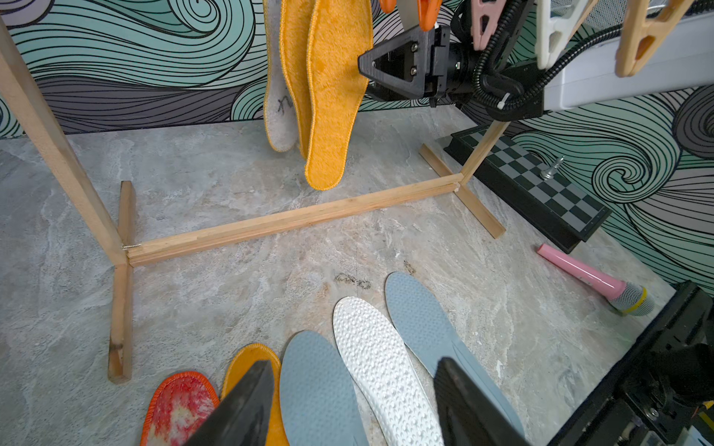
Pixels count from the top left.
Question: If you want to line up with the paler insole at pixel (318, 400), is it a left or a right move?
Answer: Left.

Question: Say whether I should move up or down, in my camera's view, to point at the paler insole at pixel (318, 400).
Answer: Down.

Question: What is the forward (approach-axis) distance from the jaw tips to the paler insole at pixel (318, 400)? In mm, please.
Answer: 106 millimeters.

